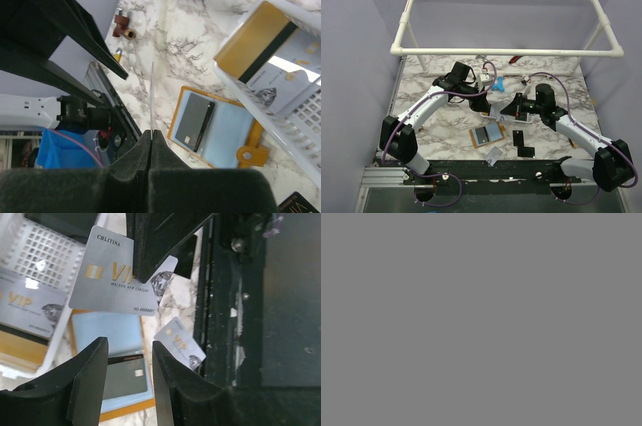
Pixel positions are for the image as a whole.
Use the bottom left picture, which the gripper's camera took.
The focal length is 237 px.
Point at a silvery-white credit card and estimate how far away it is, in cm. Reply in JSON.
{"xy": [115, 281], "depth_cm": 16.3}
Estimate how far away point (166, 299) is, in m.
0.377
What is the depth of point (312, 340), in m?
0.495
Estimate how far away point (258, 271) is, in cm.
46.0
